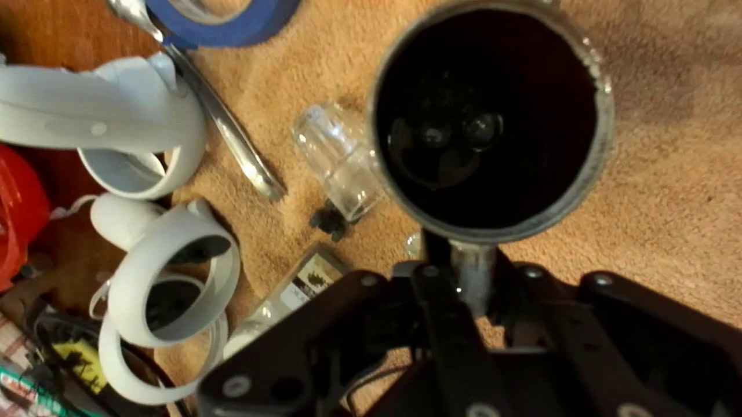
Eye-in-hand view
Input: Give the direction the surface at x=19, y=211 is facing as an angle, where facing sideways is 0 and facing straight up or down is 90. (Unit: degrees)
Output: 15
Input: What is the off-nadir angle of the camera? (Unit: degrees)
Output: 26
